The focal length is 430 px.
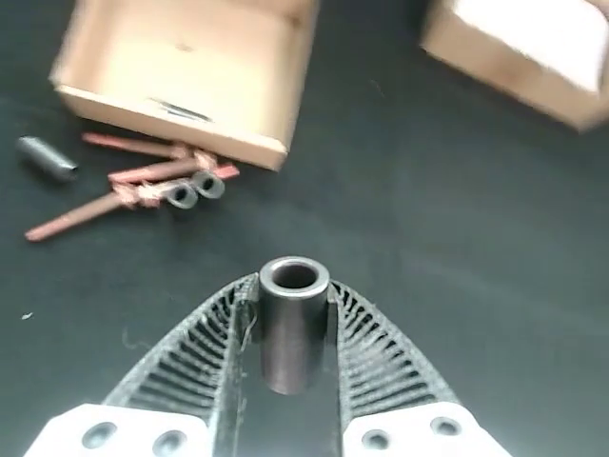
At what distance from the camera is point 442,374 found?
354 millimetres

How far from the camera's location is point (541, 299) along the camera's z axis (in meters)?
0.394

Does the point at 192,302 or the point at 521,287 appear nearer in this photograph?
the point at 192,302

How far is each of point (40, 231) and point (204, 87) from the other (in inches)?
6.55

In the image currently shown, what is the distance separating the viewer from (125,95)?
1.122 feet

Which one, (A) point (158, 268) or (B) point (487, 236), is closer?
(A) point (158, 268)

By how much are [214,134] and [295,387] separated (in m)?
0.228

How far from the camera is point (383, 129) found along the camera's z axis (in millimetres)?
402

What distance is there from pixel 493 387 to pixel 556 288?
0.115 m

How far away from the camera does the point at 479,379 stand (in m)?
0.360

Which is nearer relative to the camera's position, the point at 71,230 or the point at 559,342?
the point at 71,230

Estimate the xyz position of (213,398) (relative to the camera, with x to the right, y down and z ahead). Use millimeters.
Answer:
(-17, 35, 86)

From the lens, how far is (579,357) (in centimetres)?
38.8

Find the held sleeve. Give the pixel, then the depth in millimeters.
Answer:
(293,344), 123 millimeters

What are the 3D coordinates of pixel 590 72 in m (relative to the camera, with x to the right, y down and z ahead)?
(0.289, -0.148, 0.428)

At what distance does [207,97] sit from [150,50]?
59 millimetres

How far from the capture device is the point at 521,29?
0.415 metres

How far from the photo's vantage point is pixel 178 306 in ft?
1.040
